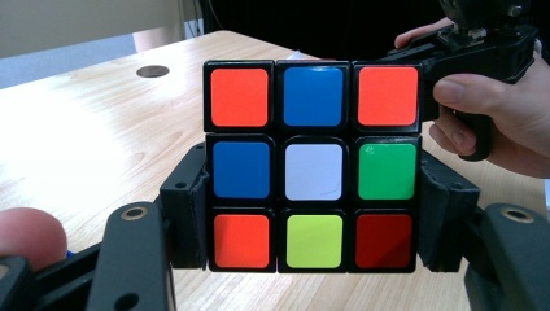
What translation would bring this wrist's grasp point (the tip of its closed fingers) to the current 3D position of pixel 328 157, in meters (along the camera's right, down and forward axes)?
(0.005, -0.001, -0.032)

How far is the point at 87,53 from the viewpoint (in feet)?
5.159

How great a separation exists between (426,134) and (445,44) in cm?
17.7

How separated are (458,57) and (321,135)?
0.528 feet

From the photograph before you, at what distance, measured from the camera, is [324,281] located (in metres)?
0.196

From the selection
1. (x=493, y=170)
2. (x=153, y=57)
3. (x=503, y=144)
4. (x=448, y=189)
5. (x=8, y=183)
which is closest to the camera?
(x=448, y=189)

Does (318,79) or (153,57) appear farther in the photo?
(153,57)

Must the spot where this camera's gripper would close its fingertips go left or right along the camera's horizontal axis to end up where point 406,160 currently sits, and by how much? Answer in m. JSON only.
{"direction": "right", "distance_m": 0.027}

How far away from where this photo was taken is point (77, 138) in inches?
11.76

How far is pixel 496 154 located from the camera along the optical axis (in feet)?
0.740

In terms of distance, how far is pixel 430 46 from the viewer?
0.217 metres

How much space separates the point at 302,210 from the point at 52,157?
29.5 cm

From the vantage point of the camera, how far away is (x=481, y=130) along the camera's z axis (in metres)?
0.215

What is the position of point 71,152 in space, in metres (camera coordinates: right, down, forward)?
(-0.203, -0.003, 0.280)

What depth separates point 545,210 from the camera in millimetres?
266

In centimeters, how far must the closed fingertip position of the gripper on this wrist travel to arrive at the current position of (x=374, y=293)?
13.6

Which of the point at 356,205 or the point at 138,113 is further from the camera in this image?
the point at 138,113

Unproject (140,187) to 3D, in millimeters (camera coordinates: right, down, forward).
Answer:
(-120, 28, 251)

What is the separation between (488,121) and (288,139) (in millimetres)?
207

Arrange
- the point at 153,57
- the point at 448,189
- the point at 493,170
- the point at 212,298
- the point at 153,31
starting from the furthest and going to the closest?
the point at 153,31 > the point at 153,57 > the point at 493,170 > the point at 212,298 > the point at 448,189

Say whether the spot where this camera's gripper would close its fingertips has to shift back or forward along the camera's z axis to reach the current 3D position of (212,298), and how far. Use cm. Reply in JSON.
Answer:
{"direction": "forward", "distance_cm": 7.0}

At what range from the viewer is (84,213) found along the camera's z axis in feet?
0.738

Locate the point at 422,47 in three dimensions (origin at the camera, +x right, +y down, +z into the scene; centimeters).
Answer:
(11.6, -8.5, 22.0)

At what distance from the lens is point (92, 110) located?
1.117 ft

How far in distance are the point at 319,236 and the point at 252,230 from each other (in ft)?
0.065

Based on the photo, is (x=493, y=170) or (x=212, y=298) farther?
(x=493, y=170)

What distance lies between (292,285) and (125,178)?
17.8 cm
